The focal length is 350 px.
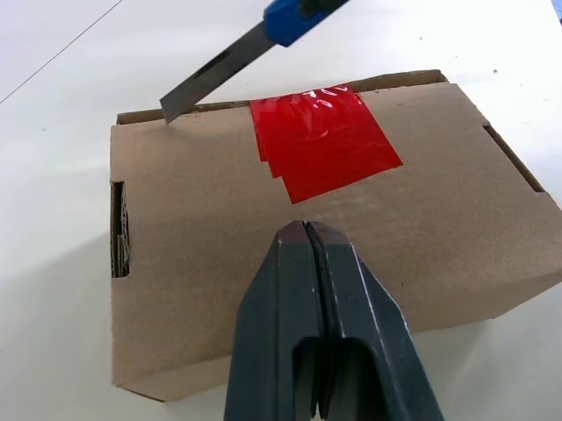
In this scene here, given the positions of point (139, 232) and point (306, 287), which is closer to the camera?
point (306, 287)

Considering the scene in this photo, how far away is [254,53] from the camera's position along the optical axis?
0.384 ft

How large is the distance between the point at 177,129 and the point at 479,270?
112mm

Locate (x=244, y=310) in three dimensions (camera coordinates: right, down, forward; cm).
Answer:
(-0.7, 1.8, 6.2)

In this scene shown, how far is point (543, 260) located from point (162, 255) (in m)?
0.11

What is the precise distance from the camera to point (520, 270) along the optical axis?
0.10 m

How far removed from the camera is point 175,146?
4.95 inches

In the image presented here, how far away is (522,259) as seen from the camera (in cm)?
9.8

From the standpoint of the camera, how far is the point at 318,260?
71 millimetres

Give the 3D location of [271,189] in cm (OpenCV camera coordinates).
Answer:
(-0.3, -0.8, 11.5)

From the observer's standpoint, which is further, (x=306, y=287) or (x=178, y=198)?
(x=178, y=198)

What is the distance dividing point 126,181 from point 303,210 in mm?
60

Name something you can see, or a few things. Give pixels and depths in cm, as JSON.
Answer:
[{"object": "red tape", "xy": [323, 139], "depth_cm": 12.8}]

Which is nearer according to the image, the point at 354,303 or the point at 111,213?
the point at 354,303

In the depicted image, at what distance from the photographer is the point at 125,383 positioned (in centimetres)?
8.2

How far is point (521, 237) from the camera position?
10.2 centimetres

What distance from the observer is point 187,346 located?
85 mm

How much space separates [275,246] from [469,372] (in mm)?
110
